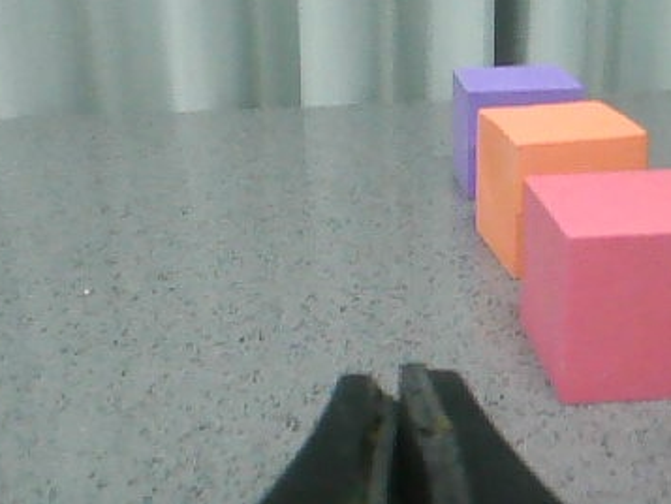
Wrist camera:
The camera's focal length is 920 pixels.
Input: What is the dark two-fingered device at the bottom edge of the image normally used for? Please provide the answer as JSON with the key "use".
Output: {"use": "grasping and holding objects"}
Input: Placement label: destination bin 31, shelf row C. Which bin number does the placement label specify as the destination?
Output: The placement label specifies bin 31.
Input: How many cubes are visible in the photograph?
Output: There are three cubes visible in the photograph.
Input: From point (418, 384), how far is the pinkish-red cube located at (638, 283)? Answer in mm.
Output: 185 millimetres
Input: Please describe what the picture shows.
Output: The picture shows a purple, an orange and a pinkish-red cube on the right side of a speckled grey surface, with dark gripper fingers at the bottom edge and pale vertical folds or panels in the background.
